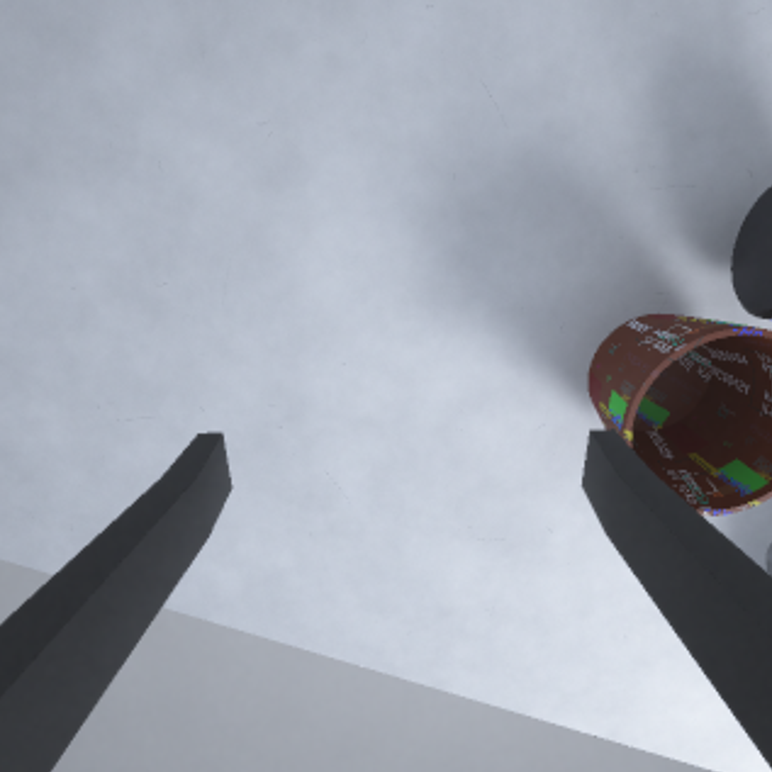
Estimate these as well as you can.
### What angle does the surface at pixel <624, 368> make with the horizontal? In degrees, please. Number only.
83

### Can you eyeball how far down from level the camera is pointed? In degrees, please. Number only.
71

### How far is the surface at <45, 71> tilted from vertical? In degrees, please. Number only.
90

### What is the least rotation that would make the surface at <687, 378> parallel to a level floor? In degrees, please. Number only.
0

